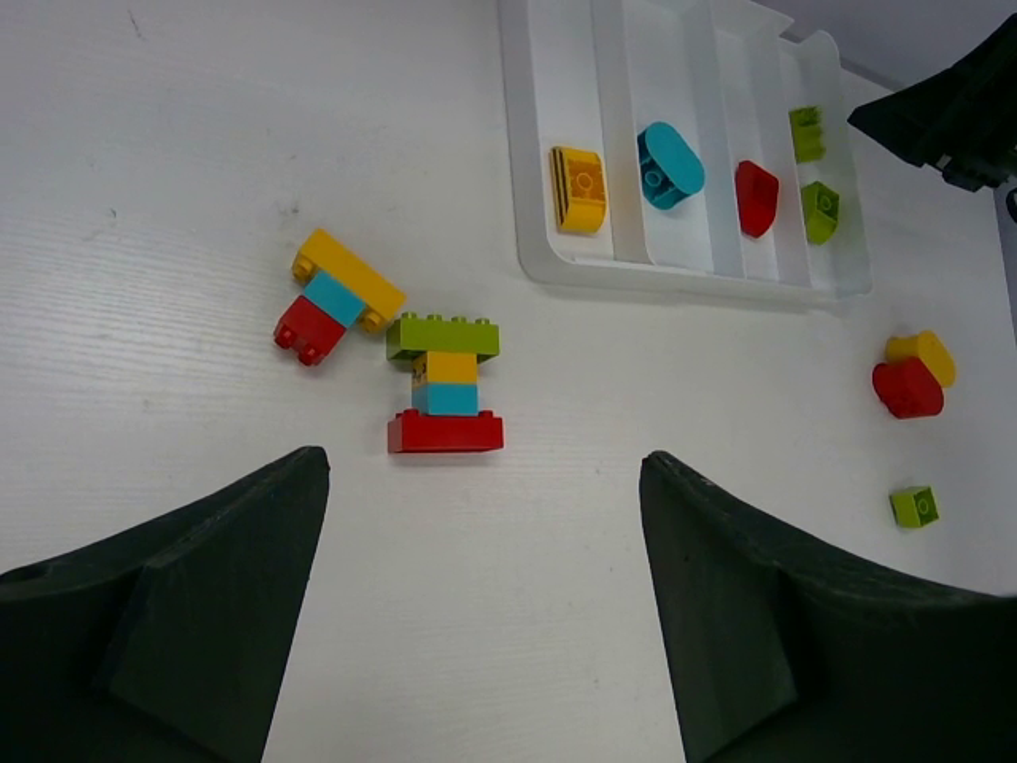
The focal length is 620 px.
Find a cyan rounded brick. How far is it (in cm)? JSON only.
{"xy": [671, 164], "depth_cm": 46.6}
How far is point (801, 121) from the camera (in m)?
0.571
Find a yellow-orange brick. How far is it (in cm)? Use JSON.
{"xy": [579, 188], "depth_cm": 43.8}
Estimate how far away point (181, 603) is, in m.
0.083
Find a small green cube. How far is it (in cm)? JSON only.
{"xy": [912, 507], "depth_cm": 55.2}
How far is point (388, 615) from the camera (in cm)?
35.8
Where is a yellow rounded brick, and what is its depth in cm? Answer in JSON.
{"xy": [925, 353], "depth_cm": 58.0}
